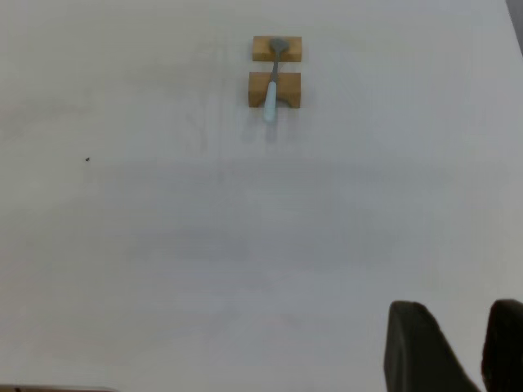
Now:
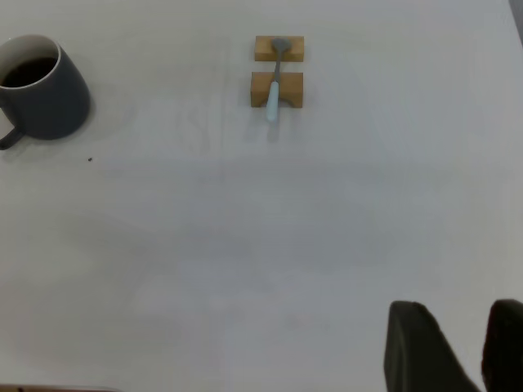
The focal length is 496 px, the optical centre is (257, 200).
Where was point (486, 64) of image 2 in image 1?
[484, 65]
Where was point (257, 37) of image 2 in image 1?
[255, 38]
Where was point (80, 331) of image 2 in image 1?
[75, 333]
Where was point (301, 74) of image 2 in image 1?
[298, 74]
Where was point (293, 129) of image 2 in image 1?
[291, 129]
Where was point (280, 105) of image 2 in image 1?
[278, 105]
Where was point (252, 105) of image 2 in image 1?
[250, 105]
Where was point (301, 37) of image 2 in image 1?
[299, 38]
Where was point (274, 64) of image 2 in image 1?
[271, 64]
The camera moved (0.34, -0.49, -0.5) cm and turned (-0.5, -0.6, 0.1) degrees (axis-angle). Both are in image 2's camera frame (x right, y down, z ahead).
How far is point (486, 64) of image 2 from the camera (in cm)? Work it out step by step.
Same point in image 1: (484, 65)
Lens distortion: small
Without the rotation = (484, 65) rotated by (0.5, 0.6, -0.1) degrees = (491, 59)
Parallax in x = 491 − 486 = 5 px, too small to triangulate
Estimated depth ≈ 62.0 cm
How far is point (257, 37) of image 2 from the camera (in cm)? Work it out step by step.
Same point in image 1: (255, 38)
Lens distortion: small
Without the rotation = (255, 38) rotated by (0.5, 0.6, -0.1) degrees = (260, 33)
Parallax in y = 33 − 37 = -4 px, too small to triangulate
Estimated depth ≈ 63.6 cm
